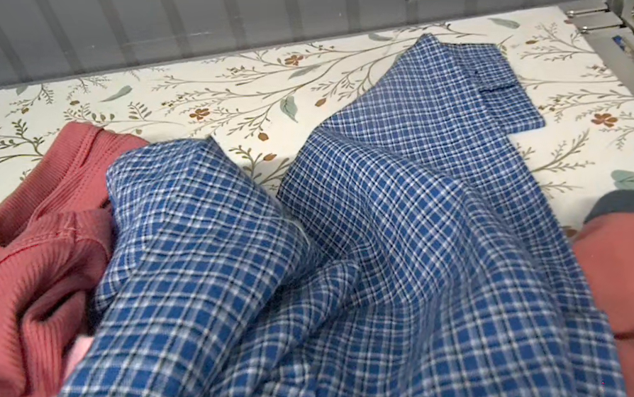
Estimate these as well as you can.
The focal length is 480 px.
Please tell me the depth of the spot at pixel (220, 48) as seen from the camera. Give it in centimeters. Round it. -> 48
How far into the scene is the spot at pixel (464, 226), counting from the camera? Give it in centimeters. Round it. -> 18
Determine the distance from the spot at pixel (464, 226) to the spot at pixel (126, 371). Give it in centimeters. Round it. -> 12
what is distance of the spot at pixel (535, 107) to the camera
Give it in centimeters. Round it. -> 31
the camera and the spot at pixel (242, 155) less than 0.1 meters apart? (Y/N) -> N.
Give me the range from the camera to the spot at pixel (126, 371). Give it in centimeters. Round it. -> 11
